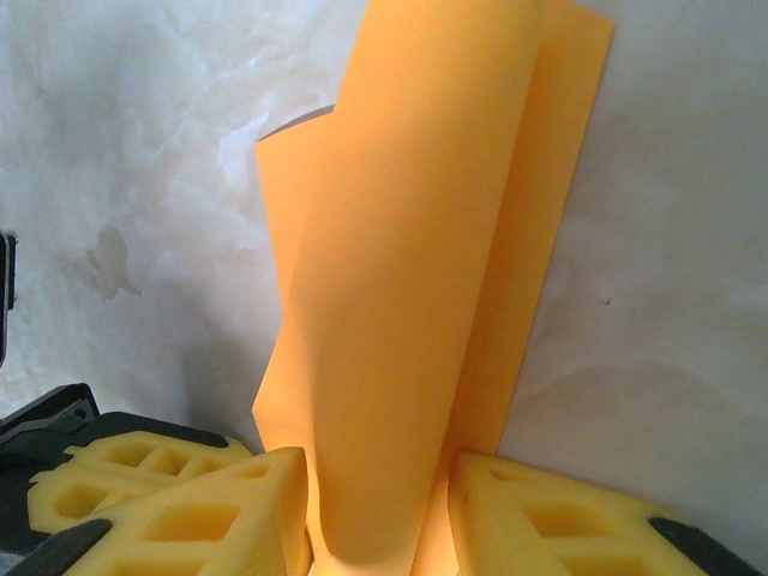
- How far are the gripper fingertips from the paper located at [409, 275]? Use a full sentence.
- Measured from the fingertips, the paper located at [409, 275] is 4.3 cm away.
